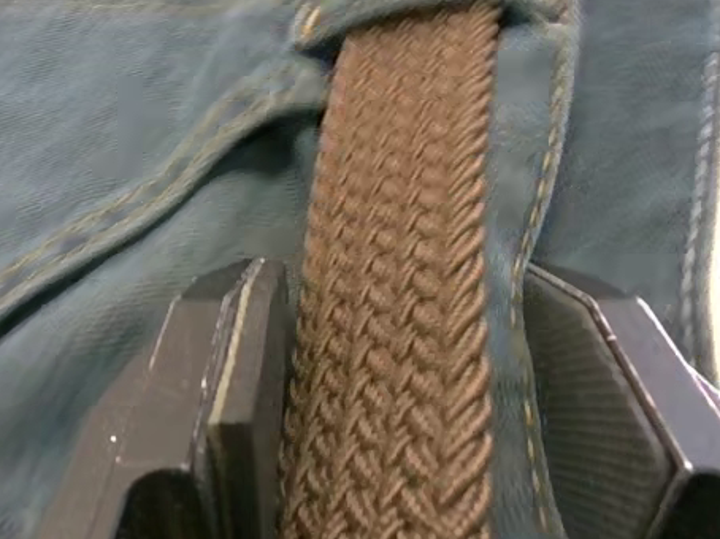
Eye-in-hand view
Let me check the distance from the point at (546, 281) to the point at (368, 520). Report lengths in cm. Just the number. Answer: 3.7
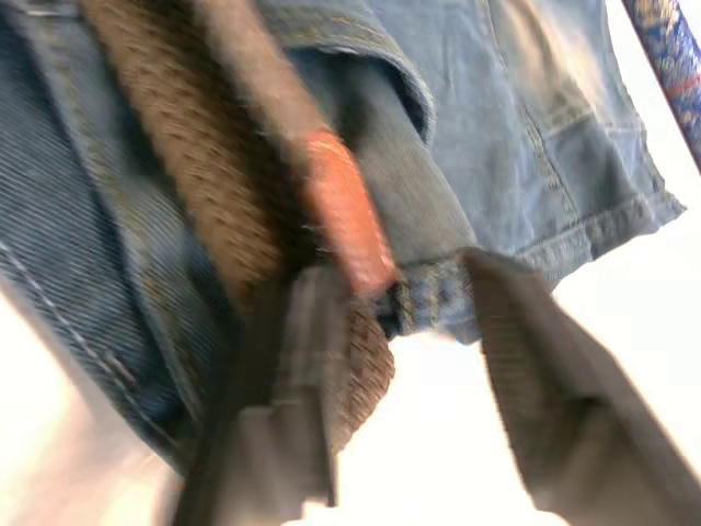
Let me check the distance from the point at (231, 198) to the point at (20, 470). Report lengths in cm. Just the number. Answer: 6.3
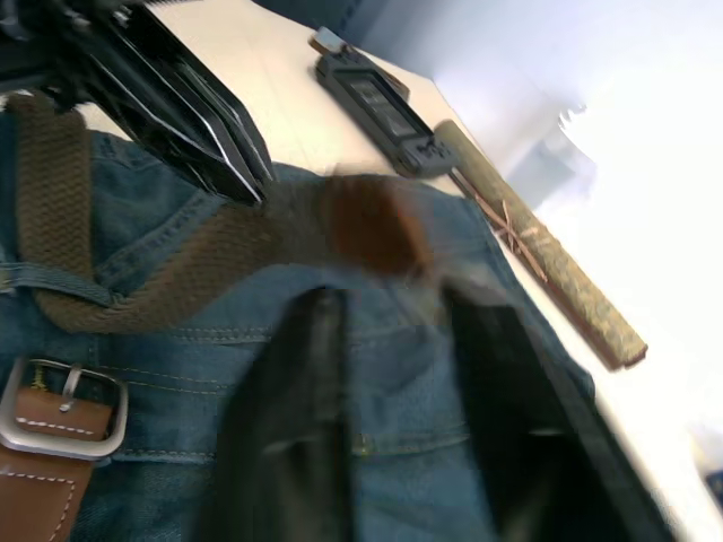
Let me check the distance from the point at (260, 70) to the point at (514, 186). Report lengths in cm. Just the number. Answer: 36.6
